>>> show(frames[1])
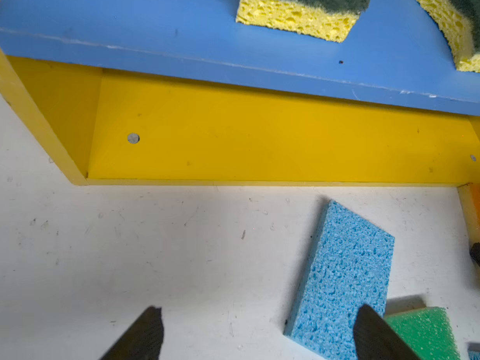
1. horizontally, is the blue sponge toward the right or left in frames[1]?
Right.
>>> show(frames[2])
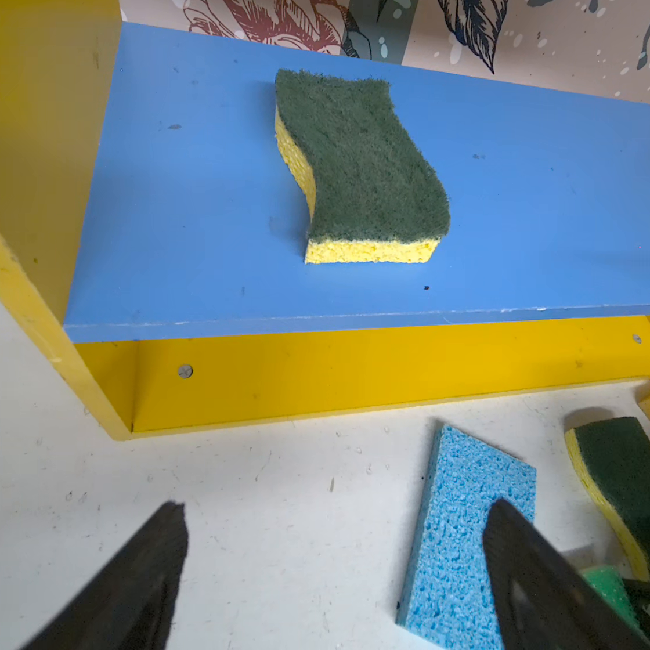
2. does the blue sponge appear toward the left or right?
Right.
